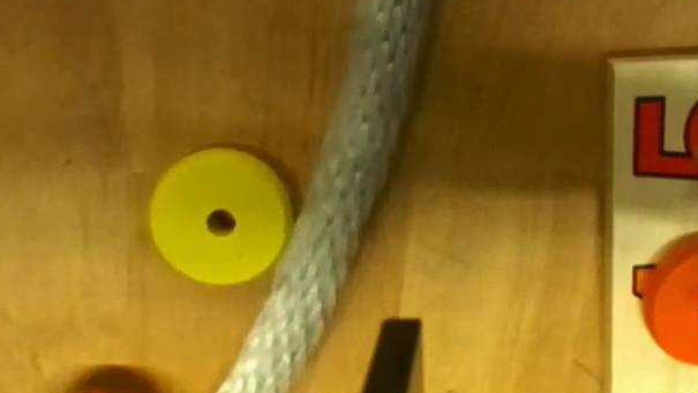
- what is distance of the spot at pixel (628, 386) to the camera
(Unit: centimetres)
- Looks like 23.7cm.
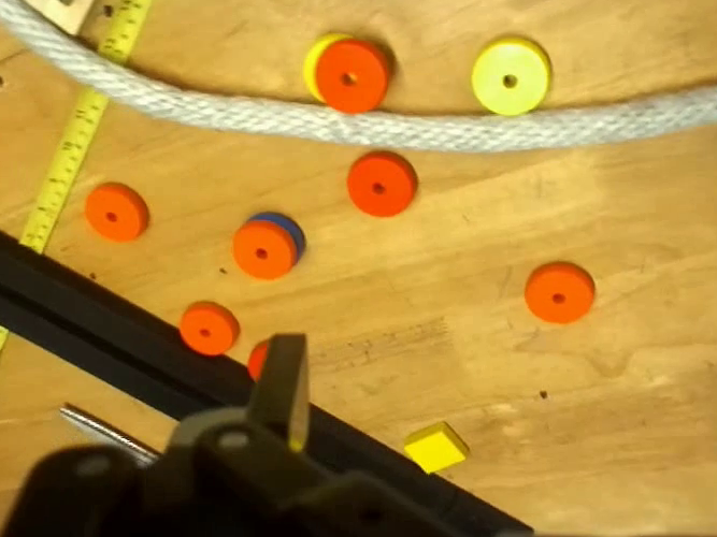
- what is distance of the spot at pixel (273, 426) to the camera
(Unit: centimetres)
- Looks like 12.6cm.
